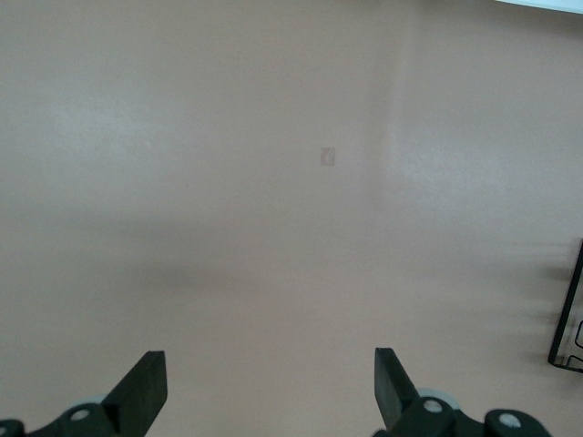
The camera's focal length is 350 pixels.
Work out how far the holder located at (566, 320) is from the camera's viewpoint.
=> 59.1 centimetres.
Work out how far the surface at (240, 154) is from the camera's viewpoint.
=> 57.5 centimetres.
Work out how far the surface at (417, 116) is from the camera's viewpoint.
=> 56.8 centimetres.
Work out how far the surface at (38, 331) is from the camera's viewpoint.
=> 60.4 centimetres.
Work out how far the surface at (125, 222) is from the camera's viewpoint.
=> 58.6 centimetres.
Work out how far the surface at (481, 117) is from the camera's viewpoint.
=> 56.7 centimetres.
